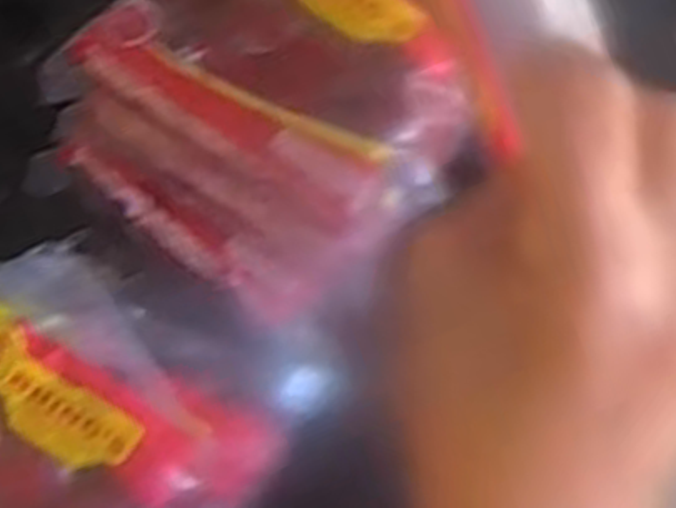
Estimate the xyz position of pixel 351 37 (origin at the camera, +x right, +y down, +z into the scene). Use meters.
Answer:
(0.005, -0.085, 0.484)

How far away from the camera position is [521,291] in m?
0.24

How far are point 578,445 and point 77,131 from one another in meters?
0.33

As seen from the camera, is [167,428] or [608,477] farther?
[167,428]

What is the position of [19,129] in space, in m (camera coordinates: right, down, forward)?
(-0.151, -0.059, 0.595)

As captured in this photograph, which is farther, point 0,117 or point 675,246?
point 0,117

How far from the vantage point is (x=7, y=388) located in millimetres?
477

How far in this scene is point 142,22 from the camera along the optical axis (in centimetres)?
47.8

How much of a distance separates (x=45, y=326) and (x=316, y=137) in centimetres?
13.2

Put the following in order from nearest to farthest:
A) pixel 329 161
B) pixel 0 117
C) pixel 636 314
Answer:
pixel 636 314
pixel 329 161
pixel 0 117

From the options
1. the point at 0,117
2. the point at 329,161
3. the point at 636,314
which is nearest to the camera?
the point at 636,314

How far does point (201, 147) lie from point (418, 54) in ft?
0.30

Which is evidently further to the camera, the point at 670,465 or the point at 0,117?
the point at 0,117

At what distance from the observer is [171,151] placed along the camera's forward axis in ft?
1.62

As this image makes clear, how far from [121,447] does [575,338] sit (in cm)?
27.0

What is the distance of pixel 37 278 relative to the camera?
52.1cm

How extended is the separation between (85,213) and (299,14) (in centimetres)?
13.9

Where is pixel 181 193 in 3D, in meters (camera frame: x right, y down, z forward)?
(-0.064, -0.025, 0.506)

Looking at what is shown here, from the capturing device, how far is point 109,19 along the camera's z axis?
0.48m

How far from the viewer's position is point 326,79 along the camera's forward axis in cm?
48.0

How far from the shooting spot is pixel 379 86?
48.2 centimetres

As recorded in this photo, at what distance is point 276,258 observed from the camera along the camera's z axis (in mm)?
511
